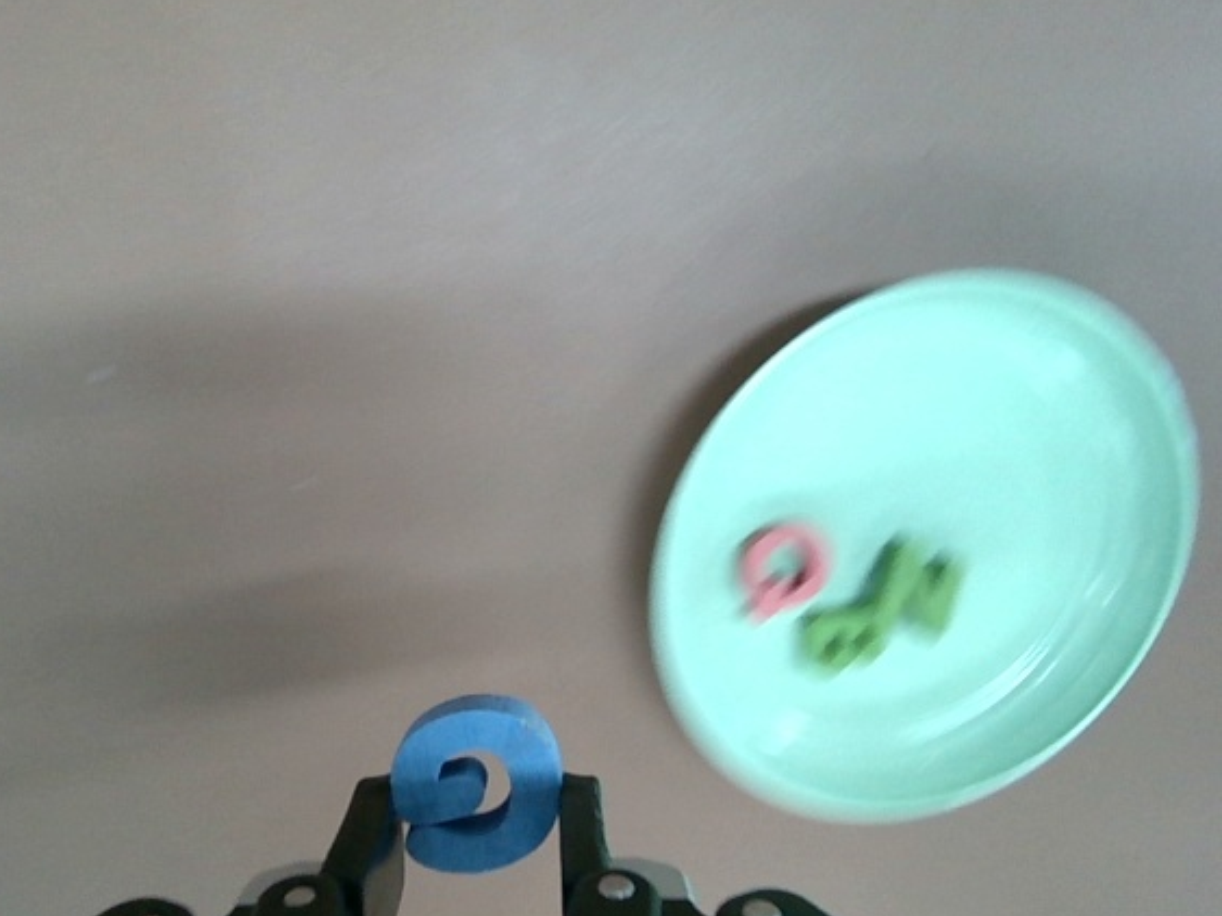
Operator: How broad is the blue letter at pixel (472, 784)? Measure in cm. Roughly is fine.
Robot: 3
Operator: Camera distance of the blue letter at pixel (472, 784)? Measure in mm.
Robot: 149
